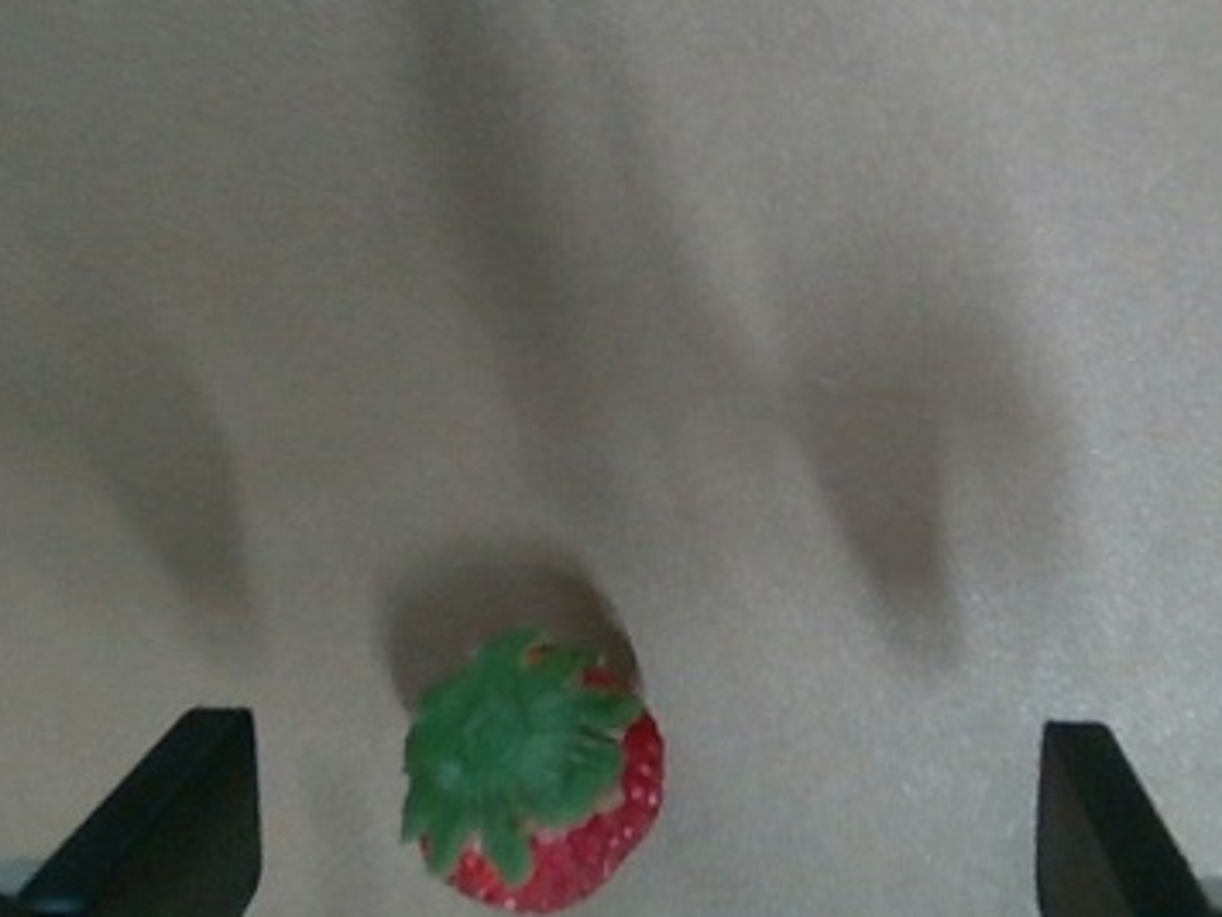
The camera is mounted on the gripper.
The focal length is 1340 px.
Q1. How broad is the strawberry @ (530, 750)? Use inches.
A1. 1.2 in

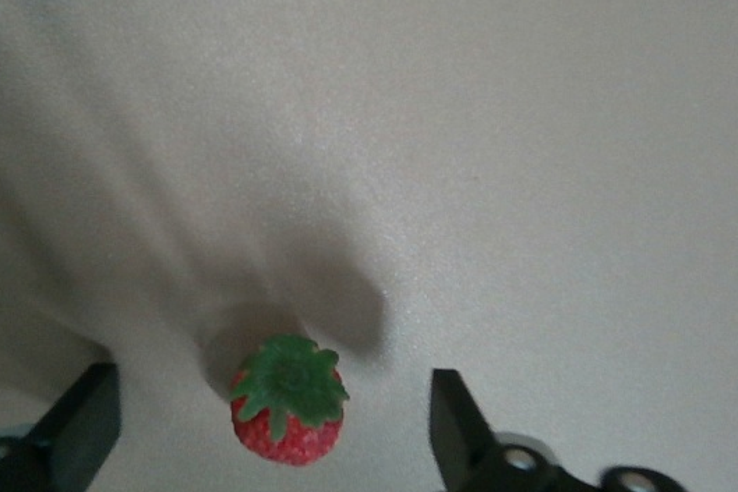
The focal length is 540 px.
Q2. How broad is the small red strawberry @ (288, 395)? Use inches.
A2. 1.1 in

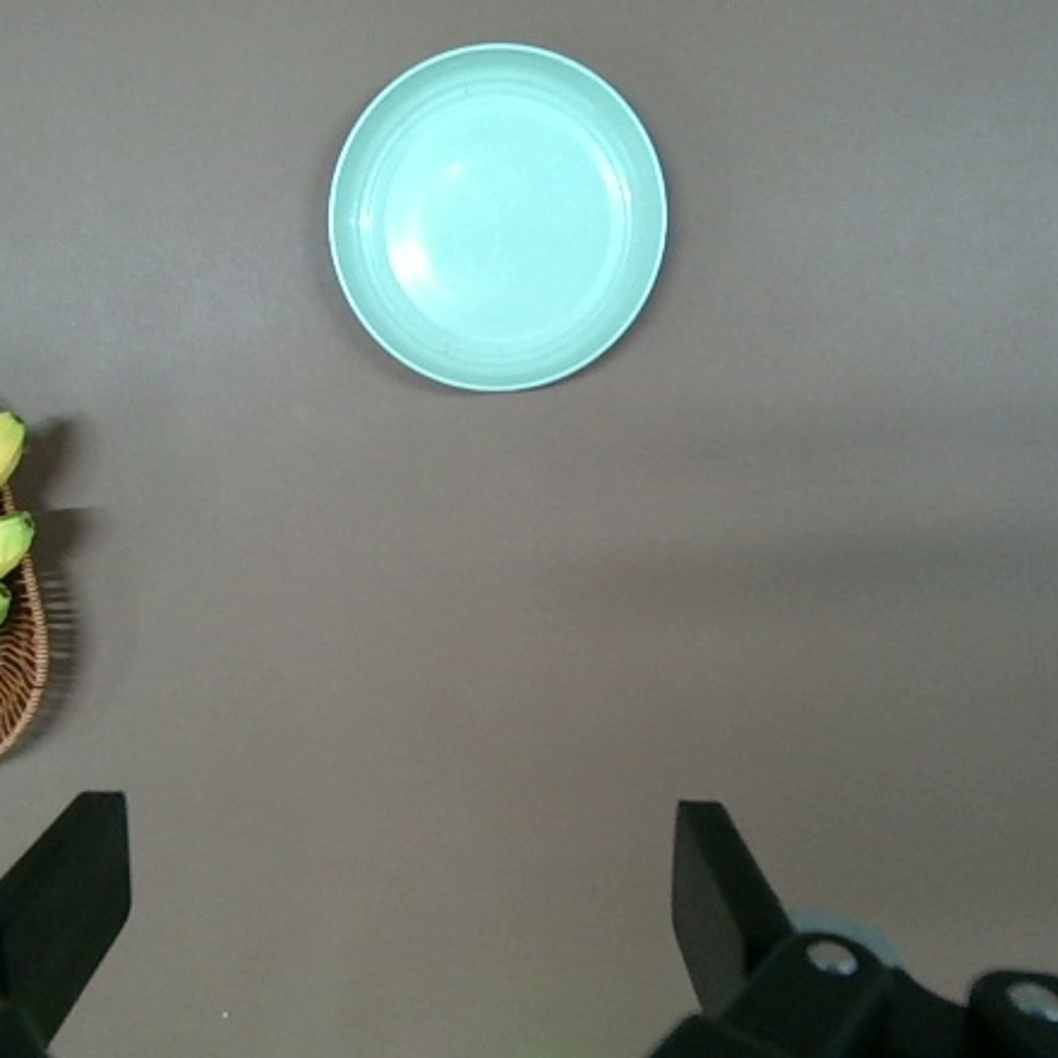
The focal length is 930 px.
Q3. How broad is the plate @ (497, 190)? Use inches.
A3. 7.8 in

